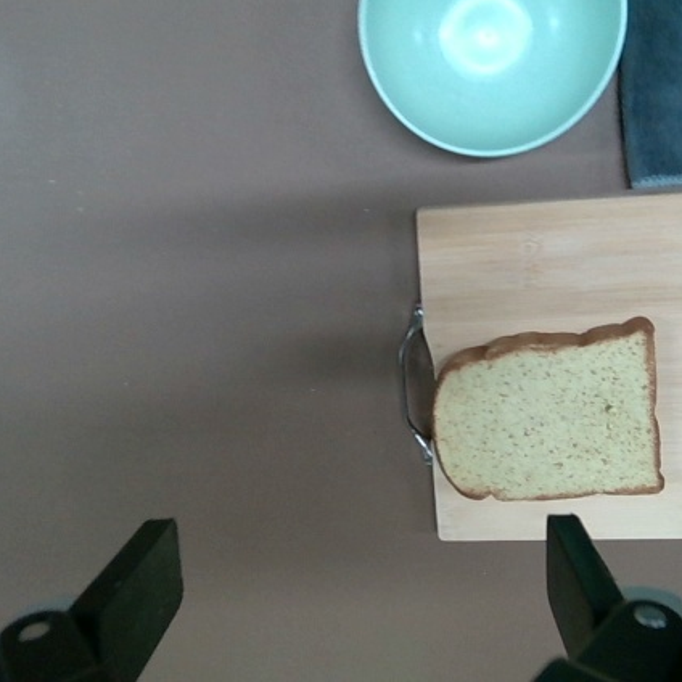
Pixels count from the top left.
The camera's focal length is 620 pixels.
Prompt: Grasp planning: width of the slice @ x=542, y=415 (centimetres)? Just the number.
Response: 13.7

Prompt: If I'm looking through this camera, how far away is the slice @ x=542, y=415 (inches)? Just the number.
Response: 15.6

